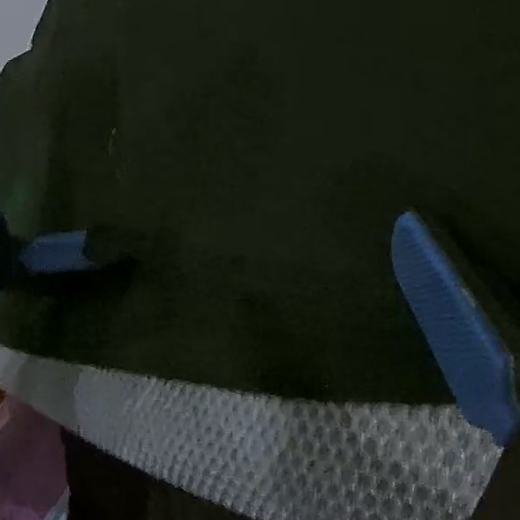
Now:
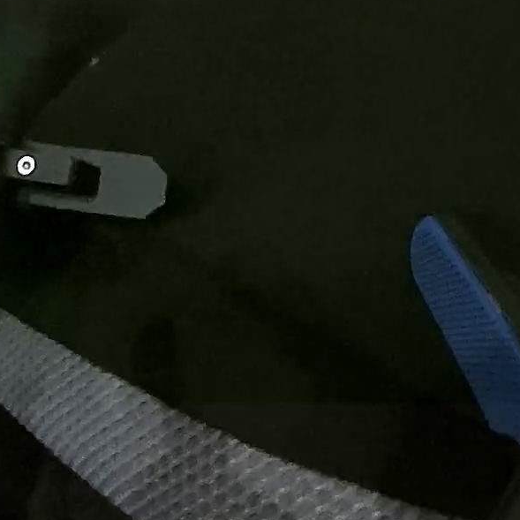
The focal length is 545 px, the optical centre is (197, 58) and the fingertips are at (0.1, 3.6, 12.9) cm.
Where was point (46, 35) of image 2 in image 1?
[51, 125]
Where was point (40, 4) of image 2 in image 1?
[42, 102]
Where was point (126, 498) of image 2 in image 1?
[227, 495]
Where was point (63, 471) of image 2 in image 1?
[166, 495]
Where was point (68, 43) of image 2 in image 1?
[76, 129]
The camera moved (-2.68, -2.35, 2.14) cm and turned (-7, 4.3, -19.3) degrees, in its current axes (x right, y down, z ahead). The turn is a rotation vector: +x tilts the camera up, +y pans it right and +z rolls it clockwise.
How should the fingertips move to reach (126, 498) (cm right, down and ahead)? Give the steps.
Same point in image 1: (227, 495)
Lens distortion: too large to triangulate
Depth by eye ≈ 13.0 cm
Right of the camera ≈ -2.2 cm
Down from the camera ≈ 14.0 cm
Offset = (right, down, depth) − fingertips = (-2.2, 14.0, 13.0) − (0.1, 3.6, 12.9) = (-2.3, 10.4, 0.1) cm
Between the fingers? no
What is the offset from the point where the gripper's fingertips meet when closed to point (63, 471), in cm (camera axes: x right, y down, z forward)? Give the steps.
Same point in image 1: (166, 495)
Lens distortion: too large to triangulate
Depth by eye ≈ 14.9 cm
Right of the camera ≈ -4.8 cm
Down from the camera ≈ 14.8 cm
Offset = (right, down, depth) − fingertips = (-4.8, 14.8, 14.9) − (0.1, 3.6, 12.9) = (-4.9, 11.2, 2.0) cm
Between the fingers? no
